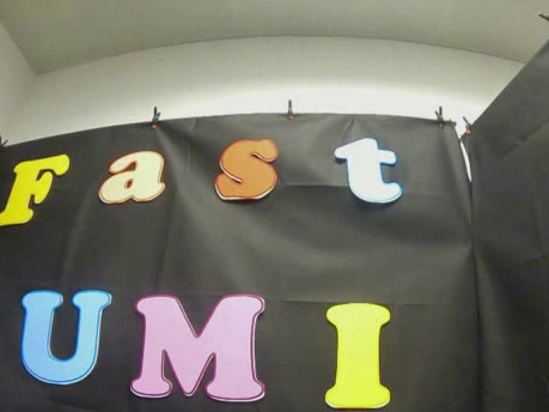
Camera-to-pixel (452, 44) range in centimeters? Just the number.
229.4

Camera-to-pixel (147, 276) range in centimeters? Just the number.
106.6

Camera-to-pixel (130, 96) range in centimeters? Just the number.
211.6

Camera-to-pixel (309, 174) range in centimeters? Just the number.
121.2

